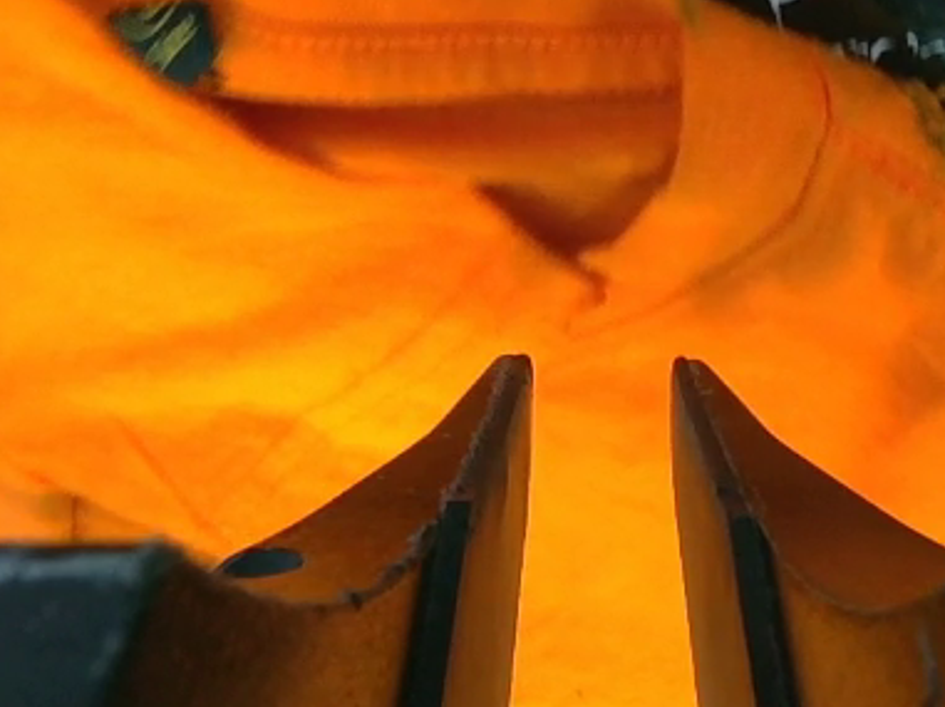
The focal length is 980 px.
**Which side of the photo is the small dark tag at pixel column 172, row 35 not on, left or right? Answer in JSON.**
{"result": "right"}

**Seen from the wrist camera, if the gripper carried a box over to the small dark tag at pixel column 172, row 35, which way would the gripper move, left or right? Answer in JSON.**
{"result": "left"}

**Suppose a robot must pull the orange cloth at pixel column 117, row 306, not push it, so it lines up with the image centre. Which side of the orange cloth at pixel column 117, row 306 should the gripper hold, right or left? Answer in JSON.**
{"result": "right"}

